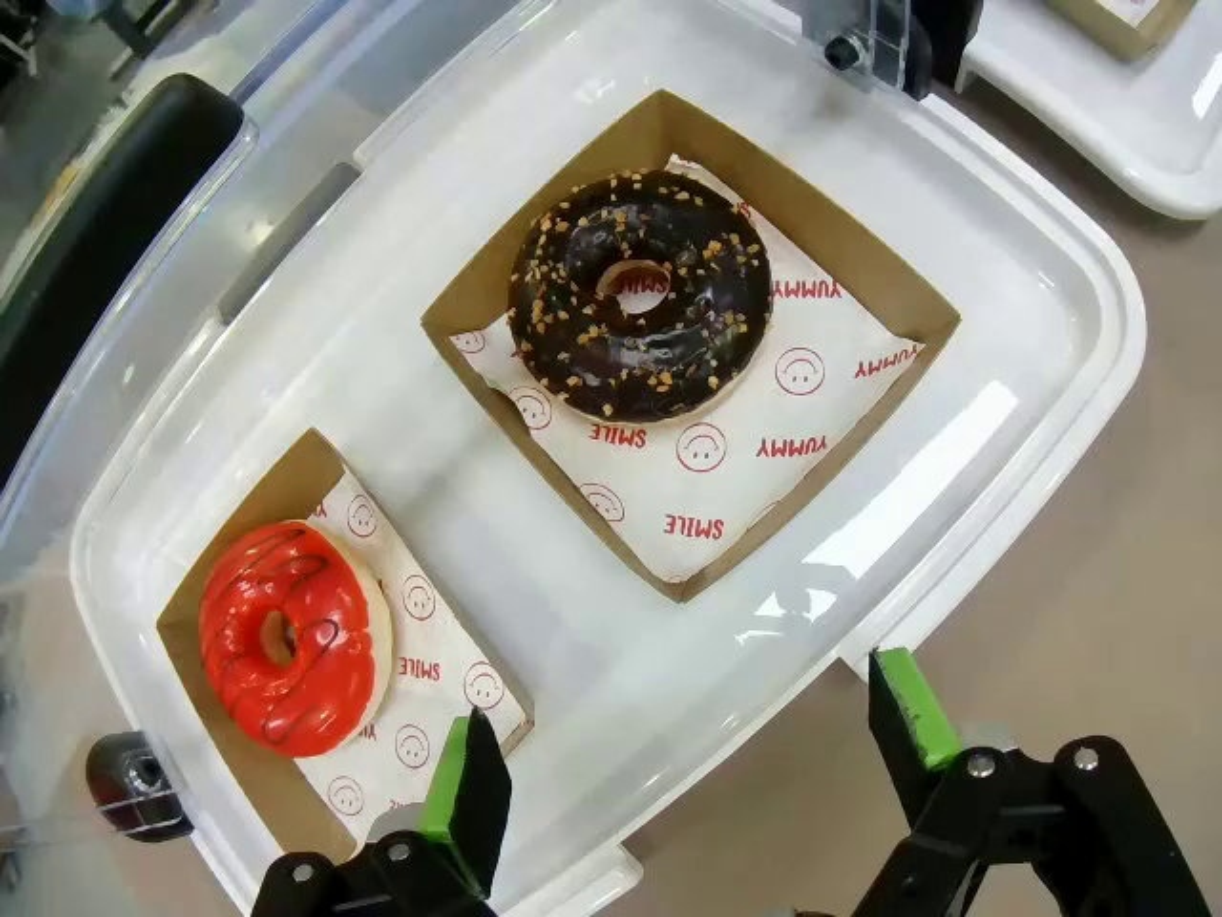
Which should a helper touch first if told to work through the objects from right to left in this photo, the red-glazed donut at (302, 705) or the chocolate donut at (652, 363)? the chocolate donut
Treated as a south-up map, would the red-glazed donut at (302, 705) lie to the south of the chocolate donut at (652, 363)? no
In a left-right flipped copy of this picture, which side would the chocolate donut at (652, 363) be on relative to the red-glazed donut at (302, 705), right or left? left
